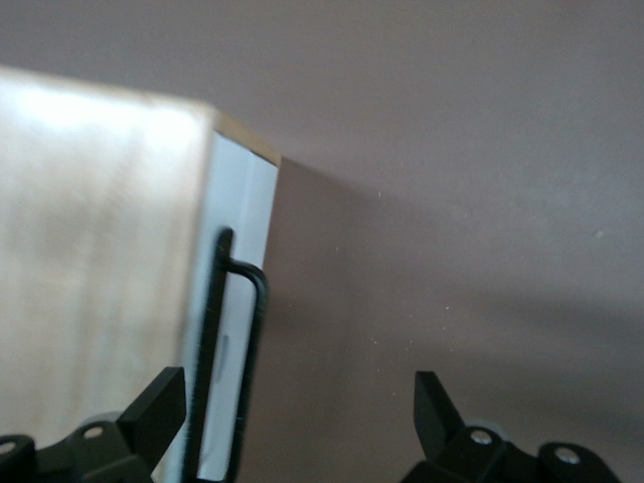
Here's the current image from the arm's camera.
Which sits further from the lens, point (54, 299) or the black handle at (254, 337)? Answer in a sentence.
Comparing point (54, 299) and the black handle at (254, 337), the more distant object is the black handle at (254, 337).
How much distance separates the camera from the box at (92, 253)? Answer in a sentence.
The box at (92, 253) appears at a camera distance of 201 mm.
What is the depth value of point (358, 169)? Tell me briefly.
The camera depth at point (358, 169) is 394 mm.
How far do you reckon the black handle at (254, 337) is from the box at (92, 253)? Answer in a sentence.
Going straight from the black handle at (254, 337) to the box at (92, 253) covers 105 mm.
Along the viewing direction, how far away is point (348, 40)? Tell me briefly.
From the lens, point (348, 40) is about 382 mm away.
